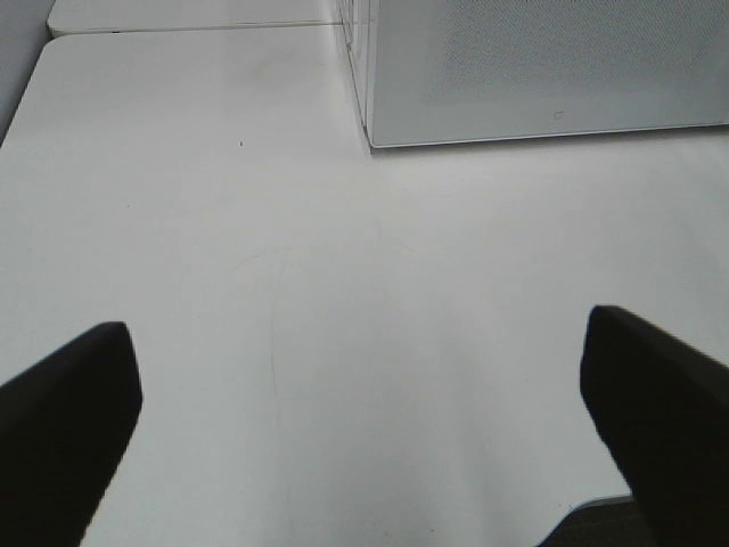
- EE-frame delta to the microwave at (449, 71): right by 3.0 in, up by 1.7 in, forward by 15.2 in
